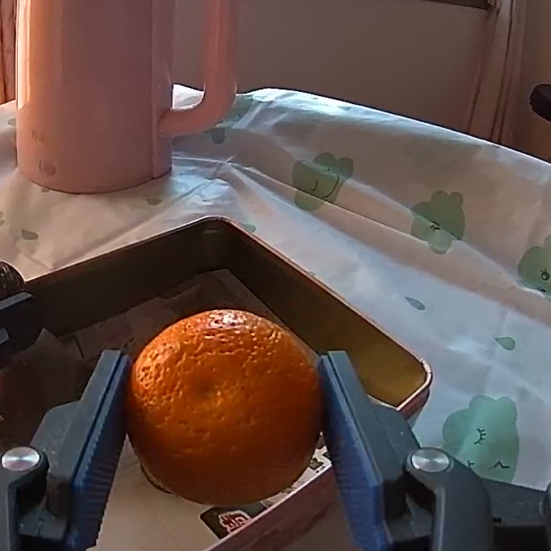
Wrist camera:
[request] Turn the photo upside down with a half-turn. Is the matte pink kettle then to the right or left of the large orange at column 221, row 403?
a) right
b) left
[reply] a
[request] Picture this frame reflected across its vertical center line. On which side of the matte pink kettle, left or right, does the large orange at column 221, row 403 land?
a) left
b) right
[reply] a
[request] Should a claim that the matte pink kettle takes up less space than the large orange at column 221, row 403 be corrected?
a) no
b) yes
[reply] b
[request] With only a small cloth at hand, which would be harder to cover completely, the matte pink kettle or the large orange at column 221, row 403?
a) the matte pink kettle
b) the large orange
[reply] a
